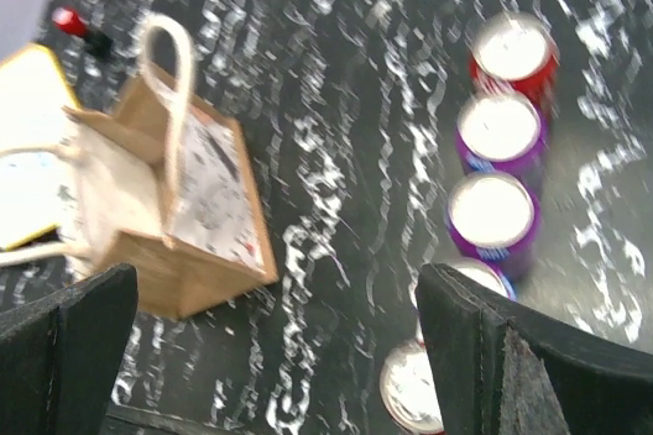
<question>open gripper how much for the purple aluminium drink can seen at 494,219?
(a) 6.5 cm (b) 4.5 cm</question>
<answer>a</answer>
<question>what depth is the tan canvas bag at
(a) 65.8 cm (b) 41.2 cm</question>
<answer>b</answer>
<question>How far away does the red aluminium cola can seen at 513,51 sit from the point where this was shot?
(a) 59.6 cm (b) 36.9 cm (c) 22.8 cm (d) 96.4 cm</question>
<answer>b</answer>
